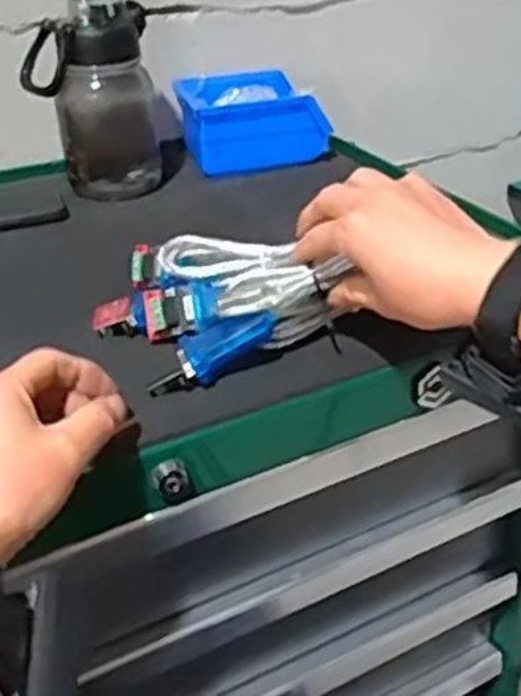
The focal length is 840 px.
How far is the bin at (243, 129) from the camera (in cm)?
85.1
